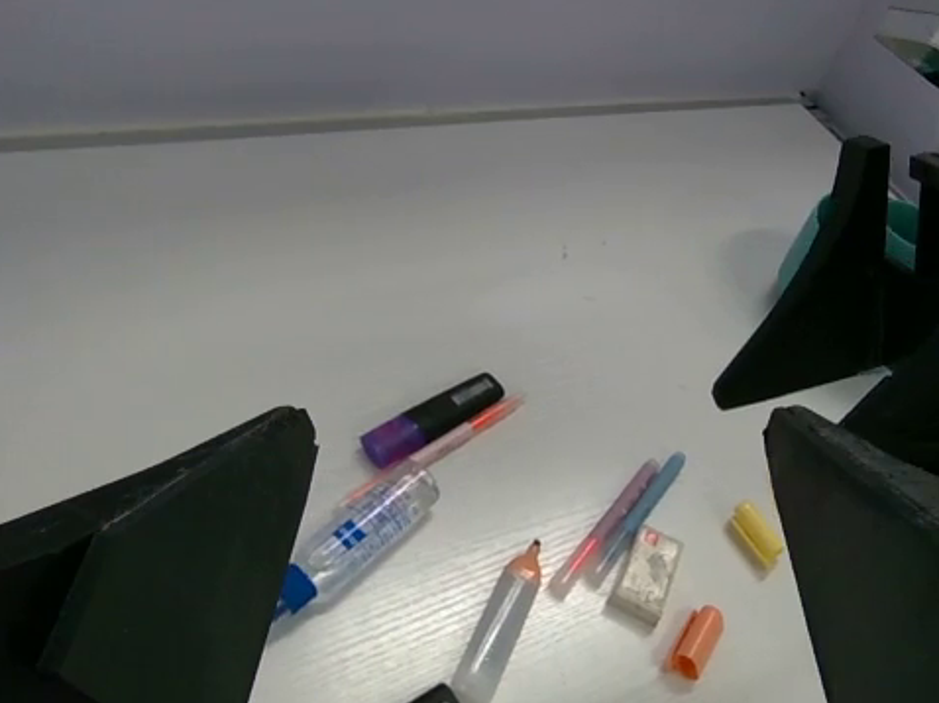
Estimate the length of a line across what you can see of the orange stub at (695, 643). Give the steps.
True span ≈ 4.1 cm
Edge pixels: (681, 672), (714, 607)
Apparent span = √((714 - 681)² + (672 - 607)²) = 73 px
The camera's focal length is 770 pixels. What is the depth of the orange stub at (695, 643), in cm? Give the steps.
Distance from the camera = focal length · true span / apparent span = 770 · 4.1 / 73 = 43.2 cm
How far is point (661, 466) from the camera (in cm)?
53.7
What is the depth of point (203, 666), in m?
0.108
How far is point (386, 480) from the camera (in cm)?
44.5
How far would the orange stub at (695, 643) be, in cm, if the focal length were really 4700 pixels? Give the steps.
Distance from the camera = focal length · true span / apparent span = 4700 · 4.1 / 73 = 264.0 cm
